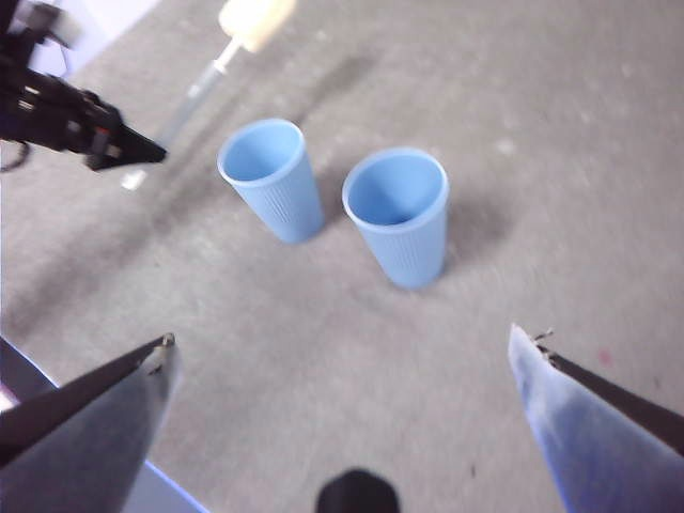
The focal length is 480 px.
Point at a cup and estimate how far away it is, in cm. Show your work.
Pixel: (264, 165)
Edge pixels: (240, 130), (323, 222)
Size in the image = √((323 - 240)² + (222 - 130)²) = 124 px
Real size ≈ 12.2 cm
Depth = focal length · real size / size in the image = 480 · 12.2 / 124 = 47.2 cm
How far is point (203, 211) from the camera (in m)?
0.576
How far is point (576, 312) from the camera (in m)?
0.395
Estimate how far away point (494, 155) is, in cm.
51.0
